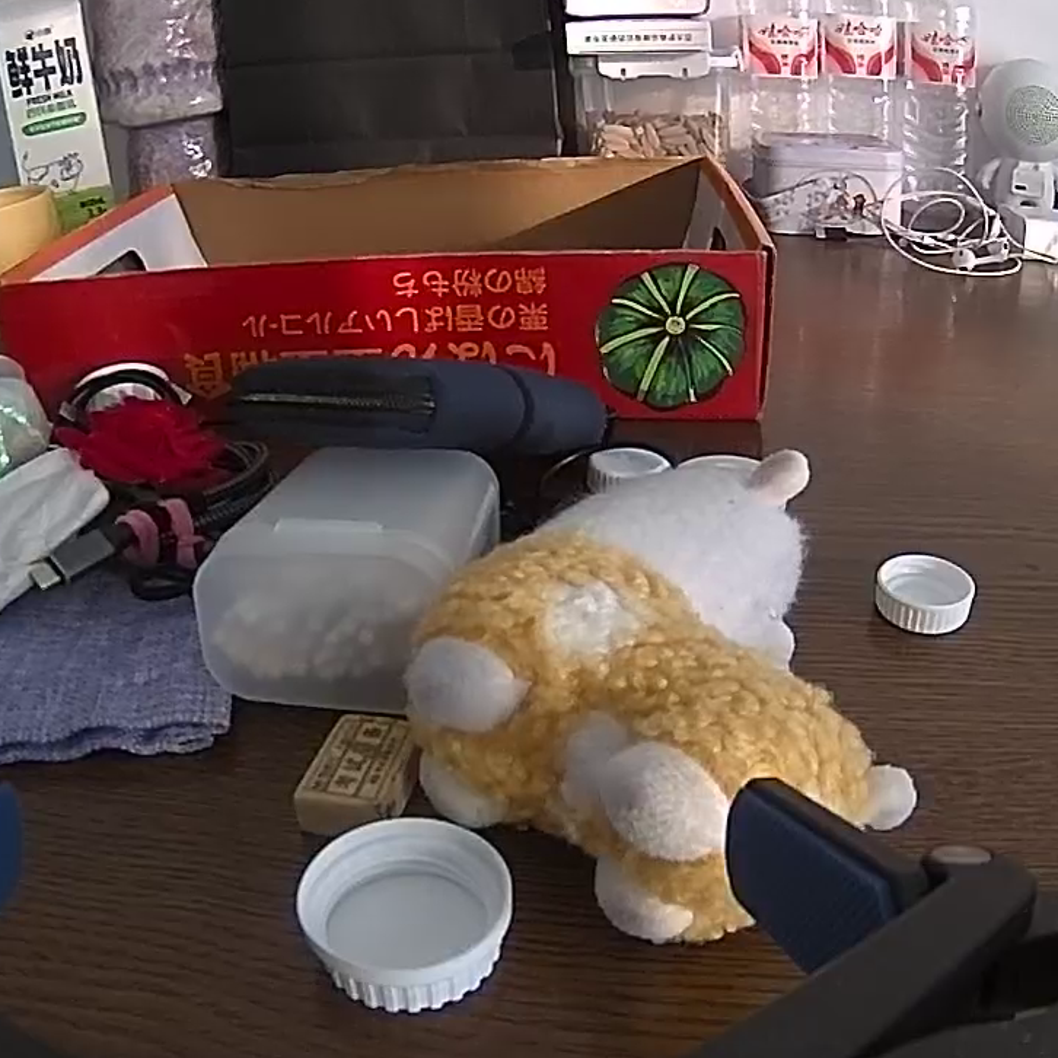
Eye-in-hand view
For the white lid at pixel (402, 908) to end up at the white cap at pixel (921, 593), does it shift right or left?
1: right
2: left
1
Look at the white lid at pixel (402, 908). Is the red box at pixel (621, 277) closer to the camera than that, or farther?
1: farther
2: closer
1
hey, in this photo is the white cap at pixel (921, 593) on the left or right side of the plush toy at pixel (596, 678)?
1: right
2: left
1
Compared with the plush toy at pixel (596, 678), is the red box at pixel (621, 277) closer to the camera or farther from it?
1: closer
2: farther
2
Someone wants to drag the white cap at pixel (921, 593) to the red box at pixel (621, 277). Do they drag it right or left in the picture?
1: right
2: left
2
